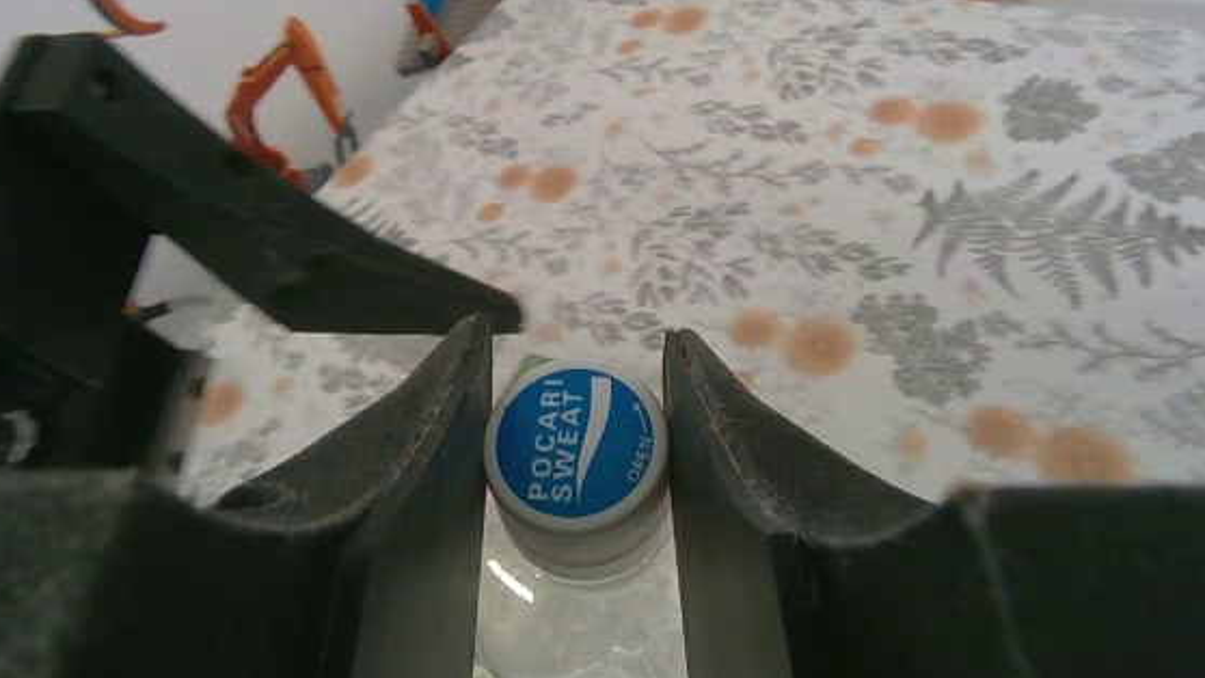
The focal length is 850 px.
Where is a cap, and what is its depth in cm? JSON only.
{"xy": [575, 432], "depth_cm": 12.7}
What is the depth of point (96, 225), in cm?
18.4
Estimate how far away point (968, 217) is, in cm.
52.4
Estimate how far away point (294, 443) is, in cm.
59.6
